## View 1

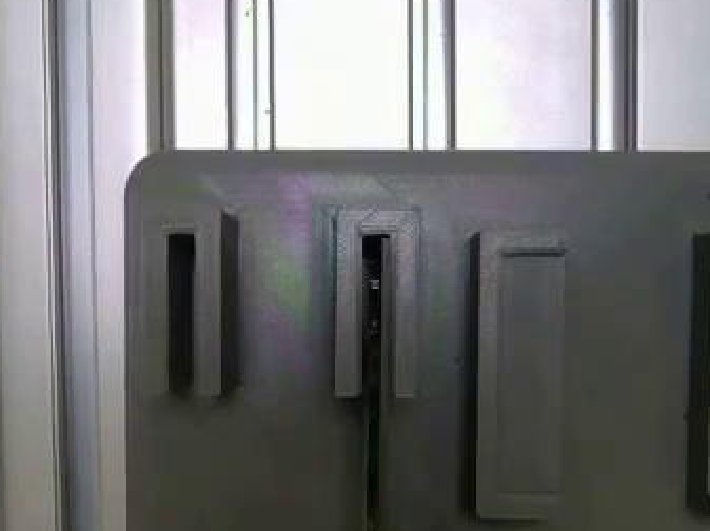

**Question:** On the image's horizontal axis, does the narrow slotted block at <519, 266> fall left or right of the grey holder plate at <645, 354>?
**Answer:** left

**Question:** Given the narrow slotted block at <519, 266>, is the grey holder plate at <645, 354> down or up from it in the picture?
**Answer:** down

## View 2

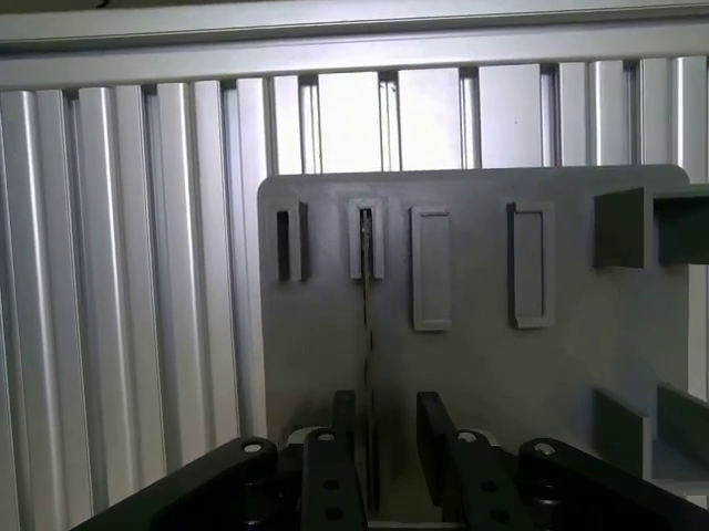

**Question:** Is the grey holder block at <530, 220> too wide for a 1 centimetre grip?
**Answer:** yep

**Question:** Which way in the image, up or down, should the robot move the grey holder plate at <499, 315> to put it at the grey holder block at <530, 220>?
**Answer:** up

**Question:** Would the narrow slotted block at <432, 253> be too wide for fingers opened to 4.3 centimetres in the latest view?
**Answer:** nope

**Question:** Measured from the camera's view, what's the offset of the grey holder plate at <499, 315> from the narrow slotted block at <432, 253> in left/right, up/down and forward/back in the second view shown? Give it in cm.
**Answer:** right: 3.4, down: 3.0 and forward: 0.8

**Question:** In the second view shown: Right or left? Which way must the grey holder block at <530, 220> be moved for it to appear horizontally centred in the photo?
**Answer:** left

